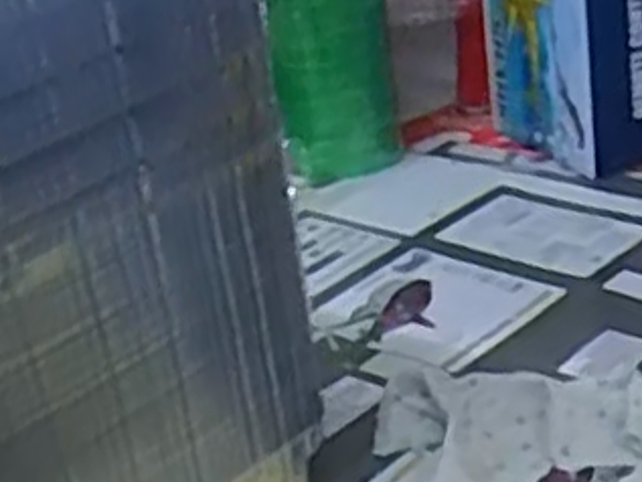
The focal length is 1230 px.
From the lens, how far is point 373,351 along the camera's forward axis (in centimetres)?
76.5

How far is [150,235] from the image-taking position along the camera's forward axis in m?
0.48

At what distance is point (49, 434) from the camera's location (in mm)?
468

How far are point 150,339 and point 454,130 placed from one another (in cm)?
66.5

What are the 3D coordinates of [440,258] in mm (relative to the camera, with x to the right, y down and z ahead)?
(83, 12, 856)

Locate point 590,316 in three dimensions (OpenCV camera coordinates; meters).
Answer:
(0.170, 0.048, 0.773)

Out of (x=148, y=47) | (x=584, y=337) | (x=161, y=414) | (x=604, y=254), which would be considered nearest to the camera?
(x=148, y=47)

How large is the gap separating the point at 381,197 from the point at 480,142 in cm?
15.3

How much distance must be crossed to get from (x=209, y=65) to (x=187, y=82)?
0.043ft

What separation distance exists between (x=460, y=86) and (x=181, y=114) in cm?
70.4

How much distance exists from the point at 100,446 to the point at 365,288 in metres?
0.38

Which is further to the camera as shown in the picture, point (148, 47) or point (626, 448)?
point (626, 448)

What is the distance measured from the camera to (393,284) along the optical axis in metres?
0.84

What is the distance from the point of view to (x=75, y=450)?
1.566 feet

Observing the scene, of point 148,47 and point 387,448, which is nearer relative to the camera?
point 148,47

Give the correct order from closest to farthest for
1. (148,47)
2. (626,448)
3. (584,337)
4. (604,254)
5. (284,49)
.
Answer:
(148,47) < (626,448) < (584,337) < (604,254) < (284,49)

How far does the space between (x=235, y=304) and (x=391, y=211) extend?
16.94 inches

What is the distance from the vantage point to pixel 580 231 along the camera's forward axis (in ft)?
2.91

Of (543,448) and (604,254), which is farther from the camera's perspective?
(604,254)

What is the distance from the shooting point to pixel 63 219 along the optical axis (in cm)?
44.6

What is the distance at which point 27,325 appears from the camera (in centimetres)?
44.8

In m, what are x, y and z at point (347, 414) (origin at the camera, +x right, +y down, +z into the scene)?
(0.015, 0.098, 0.695)

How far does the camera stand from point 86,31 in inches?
17.10
